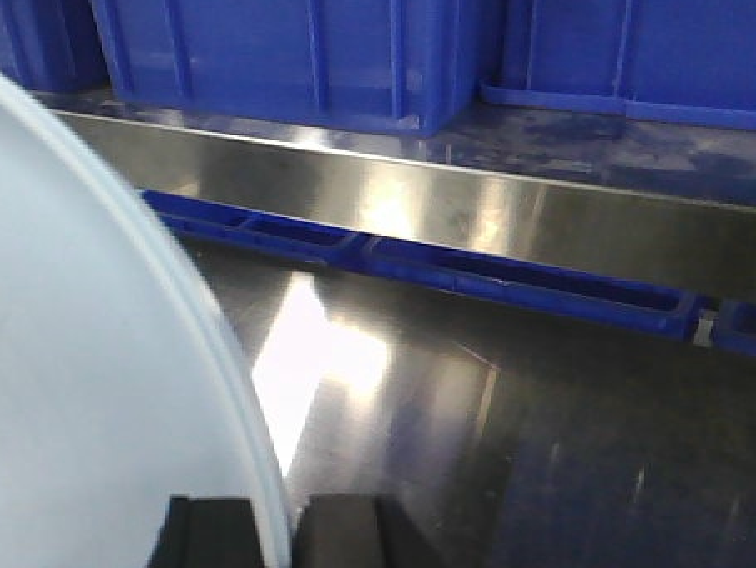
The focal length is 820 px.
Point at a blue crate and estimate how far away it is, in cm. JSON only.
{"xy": [362, 42], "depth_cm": 57.5}
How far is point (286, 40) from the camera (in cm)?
60.8
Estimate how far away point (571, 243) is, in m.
0.492
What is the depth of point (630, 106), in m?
0.577
